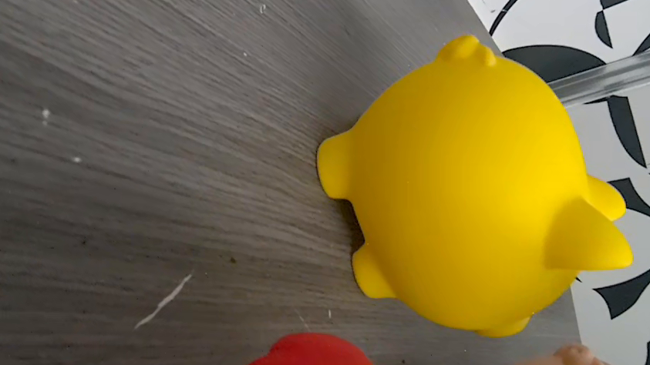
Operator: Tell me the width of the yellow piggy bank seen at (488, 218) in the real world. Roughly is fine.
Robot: 11 centimetres
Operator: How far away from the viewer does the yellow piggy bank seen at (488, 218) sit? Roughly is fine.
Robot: 19 centimetres
